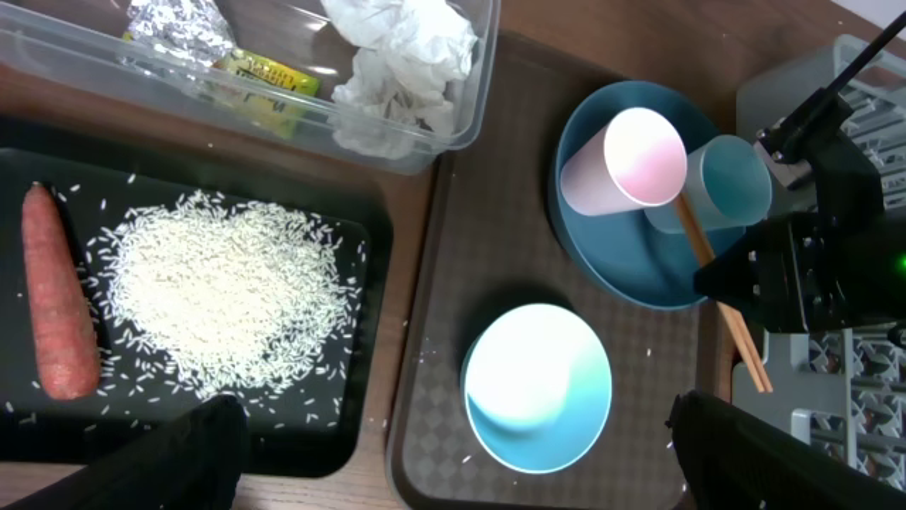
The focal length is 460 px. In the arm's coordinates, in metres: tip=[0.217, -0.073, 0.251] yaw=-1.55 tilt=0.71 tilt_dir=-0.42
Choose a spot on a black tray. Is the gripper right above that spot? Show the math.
Black tray: pixel (51, 156)
Spot straight below the gripper: (333, 358)
Gap right in the picture ≈ -0.185 m
Gap up in the picture ≈ 0.129 m
Picture right, in the arm's axes = (cos(yaw), sin(yaw)) = (cos(-1.55), sin(-1.55)) = (0.021, -1.000)
Picture up, in the arm's axes = (-sin(yaw), cos(yaw)) = (1.000, 0.021)
Move = gap right * picture right + gap up * picture up = -0.185 * (0.021, -1.000) + 0.129 * (1.000, 0.021) = (0.125, 0.188) m
Goal = tip + move = (0.217, -0.073) + (0.125, 0.188) = (0.342, 0.115) m
Length of the move = sqrt(0.125^2 + 0.188^2) = 0.226 m
Lined up (within 0.02 m)? 0.226 >= 0.02, so no
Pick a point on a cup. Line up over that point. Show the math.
Cup: pixel (624, 172)
Spot straight below the gripper: (333, 358)
Gap right in the picture ≈ 0.210 m
Gap up in the picture ≈ 0.145 m
Picture right, in the arm's axes = (cos(yaw), sin(yaw)) = (cos(-1.55), sin(-1.55)) = (0.021, -1.000)
Picture up, in the arm's axes = (-sin(yaw), cos(yaw)) = (1.000, 0.021)
Move = gap right * picture right + gap up * picture up = 0.210 * (0.021, -1.000) + 0.145 * (1.000, 0.021) = (0.149, -0.207) m
Goal = tip + move = (0.217, -0.073) + (0.149, -0.207) = (0.366, -0.280) m
Length of the move = sqrt(0.149^2 + (-0.207)^2) = 0.255 m
Already lined up (within 0.02 m)? 0.255 >= 0.02, so no
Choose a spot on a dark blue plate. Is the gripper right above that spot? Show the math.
Dark blue plate: pixel (640, 262)
Spot straight below the gripper: (333, 358)
Gap right in the picture ≈ 0.273 m
Gap up in the picture ≈ 0.085 m
Picture right, in the arm's axes = (cos(yaw), sin(yaw)) = (cos(-1.55), sin(-1.55)) = (0.021, -1.000)
Picture up, in the arm's axes = (-sin(yaw), cos(yaw)) = (1.000, 0.021)
Move = gap right * picture right + gap up * picture up = 0.273 * (0.021, -1.000) + 0.085 * (1.000, 0.021) = (0.091, -0.271) m
Goal = tip + move = (0.217, -0.073) + (0.091, -0.271) = (0.308, -0.344) m
Length of the move = sqrt(0.091^2 + (-0.271)^2) = 0.286 m
Lined up (within 0.02 m)? 0.286 >= 0.02, so no
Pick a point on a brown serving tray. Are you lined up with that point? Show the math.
Brown serving tray: pixel (499, 267)
Spot straight below the gripper: (333, 358)
Gap right in the picture ≈ 0.131 m
Gap up in the picture ≈ 0.073 m
Picture right, in the arm's axes = (cos(yaw), sin(yaw)) = (cos(-1.55), sin(-1.55)) = (0.021, -1.000)
Picture up, in the arm's axes = (-sin(yaw), cos(yaw)) = (1.000, 0.021)
Move = gap right * picture right + gap up * picture up = 0.131 * (0.021, -1.000) + 0.073 * (1.000, 0.021) = (0.076, -0.129) m
Goal = tip + move = (0.217, -0.073) + (0.076, -0.129) = (0.293, -0.202) m
Length of the move = sqrt(0.076^2 + (-0.129)^2) = 0.150 m
Lined up (within 0.02 m)? 0.150 >= 0.02, so no
